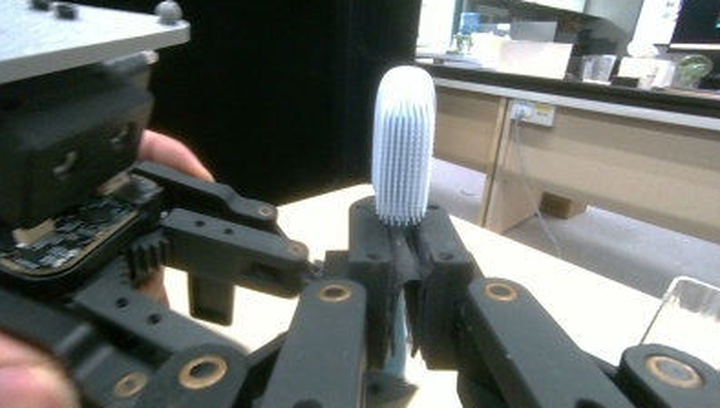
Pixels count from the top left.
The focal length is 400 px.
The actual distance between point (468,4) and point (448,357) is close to 5.0 metres.
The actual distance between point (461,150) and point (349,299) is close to 1.8 metres.
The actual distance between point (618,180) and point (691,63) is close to 0.6 metres.
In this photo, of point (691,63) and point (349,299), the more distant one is point (691,63).
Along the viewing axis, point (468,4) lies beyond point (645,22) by 0.9 metres.
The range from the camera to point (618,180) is 1.4 metres.
